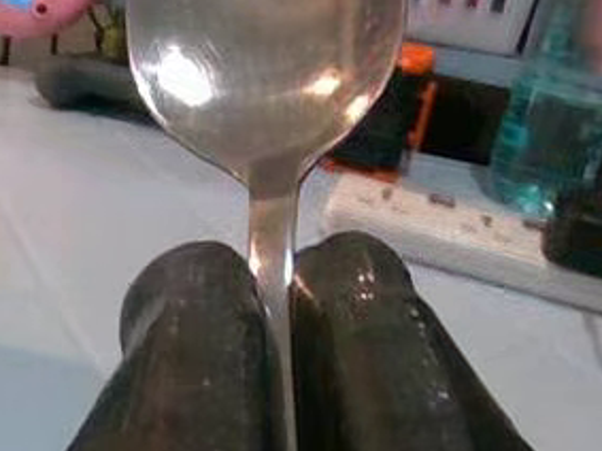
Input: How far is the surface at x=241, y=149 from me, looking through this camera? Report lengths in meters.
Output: I'd estimate 0.119 meters.
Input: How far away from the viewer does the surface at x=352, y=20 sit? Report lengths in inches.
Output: Close to 4.7 inches.
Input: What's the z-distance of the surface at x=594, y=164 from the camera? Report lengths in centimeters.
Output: About 58.7 centimeters.
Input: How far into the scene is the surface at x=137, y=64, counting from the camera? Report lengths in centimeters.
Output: It's roughly 12.6 centimeters from the lens.
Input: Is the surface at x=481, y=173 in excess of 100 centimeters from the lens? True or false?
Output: False.
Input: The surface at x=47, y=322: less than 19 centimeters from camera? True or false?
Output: False.
